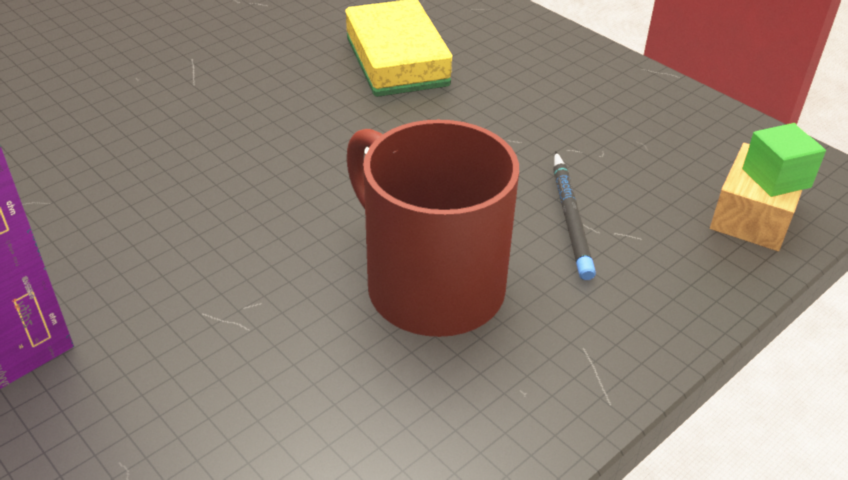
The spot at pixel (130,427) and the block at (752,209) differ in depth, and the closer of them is the spot at pixel (130,427).
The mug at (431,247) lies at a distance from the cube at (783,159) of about 208 mm.
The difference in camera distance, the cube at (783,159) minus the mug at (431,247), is 65 mm.
